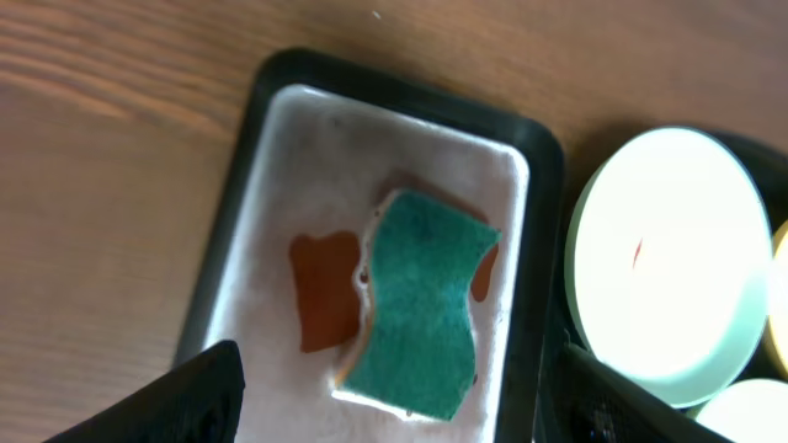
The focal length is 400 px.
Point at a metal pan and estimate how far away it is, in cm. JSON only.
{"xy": [264, 209], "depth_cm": 22.9}
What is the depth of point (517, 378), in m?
0.24
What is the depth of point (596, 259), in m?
0.27
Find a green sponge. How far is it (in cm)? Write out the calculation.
Pixel: (419, 308)
Endpoints: (360, 295), (472, 318)
Apparent span = √((472 - 360)² + (318 - 295)²) = 114 px
True span ≈ 6.9 cm
Distance from the camera = focal length × true span / apparent span = 400 × 6.9 / 114 = 24.2 cm
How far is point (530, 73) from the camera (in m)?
0.30
